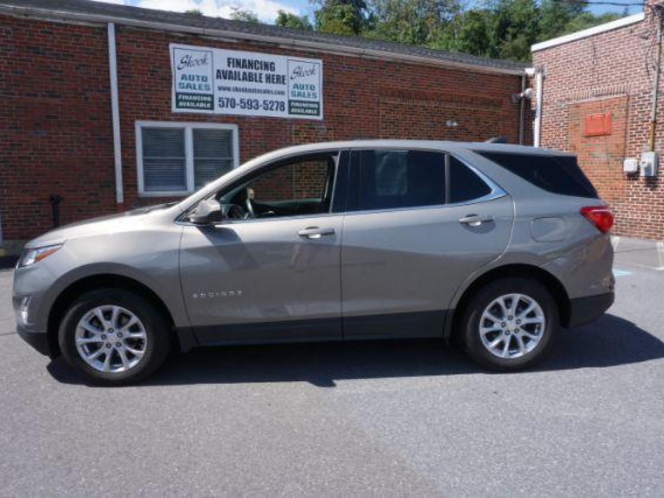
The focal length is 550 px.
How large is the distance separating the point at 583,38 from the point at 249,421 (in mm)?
12958

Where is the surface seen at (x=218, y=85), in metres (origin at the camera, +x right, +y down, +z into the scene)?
(-2.24, -3.22, 10.83)

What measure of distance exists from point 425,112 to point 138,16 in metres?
6.73

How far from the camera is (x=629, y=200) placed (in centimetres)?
1212

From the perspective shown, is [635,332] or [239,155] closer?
[635,332]

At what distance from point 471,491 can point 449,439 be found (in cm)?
53

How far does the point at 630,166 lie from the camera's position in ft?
38.8

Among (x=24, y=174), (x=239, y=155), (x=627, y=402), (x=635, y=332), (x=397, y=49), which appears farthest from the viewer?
(x=397, y=49)

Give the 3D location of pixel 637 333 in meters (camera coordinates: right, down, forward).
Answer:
(2.94, 0.81, 5.25)

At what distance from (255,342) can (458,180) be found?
1.99 metres

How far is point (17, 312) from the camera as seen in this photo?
4.11m

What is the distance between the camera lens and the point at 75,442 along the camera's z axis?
3.24 meters

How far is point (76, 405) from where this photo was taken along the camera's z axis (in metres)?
3.77

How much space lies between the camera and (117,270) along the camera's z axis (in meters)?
3.93

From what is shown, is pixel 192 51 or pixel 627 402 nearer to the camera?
pixel 627 402

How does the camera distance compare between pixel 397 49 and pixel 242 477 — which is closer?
pixel 242 477

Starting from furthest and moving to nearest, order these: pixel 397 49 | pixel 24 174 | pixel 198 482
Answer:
pixel 397 49 → pixel 24 174 → pixel 198 482

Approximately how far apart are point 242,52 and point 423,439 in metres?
9.50

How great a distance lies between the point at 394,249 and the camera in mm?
4054

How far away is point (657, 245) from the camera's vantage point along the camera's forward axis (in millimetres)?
11002

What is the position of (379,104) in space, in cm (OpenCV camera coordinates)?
(111, -334, 1271)

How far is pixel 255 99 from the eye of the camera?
11.2 metres

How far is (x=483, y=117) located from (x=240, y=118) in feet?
21.8
